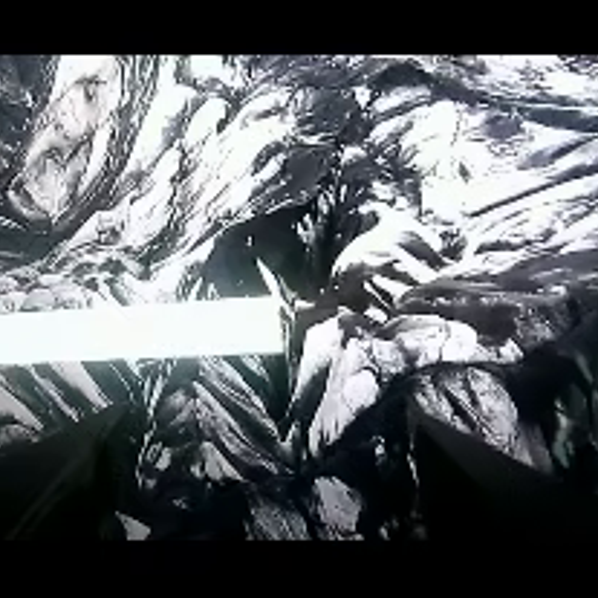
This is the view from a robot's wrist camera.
How far is the spot at x=457, y=385 from me, looking through this camera?
344 millimetres
How far is it from the spot at x=39, y=431 over to the spot at x=391, y=388?
214 millimetres
How much distance separates the camera from the spot at x=215, y=382?
365 millimetres
Are the camera and the spot at x=391, y=388 separated by more than 700 millimetres?
No
Which object lies further away from the lens, the spot at x=24, y=469 or the spot at x=209, y=362?
The spot at x=209, y=362
In this photo, does the spot at x=351, y=483 lie less than 500 millimetres from the point the shot was taken from?
Yes
For this image, determine the depth of the spot at x=39, y=431.
392 millimetres
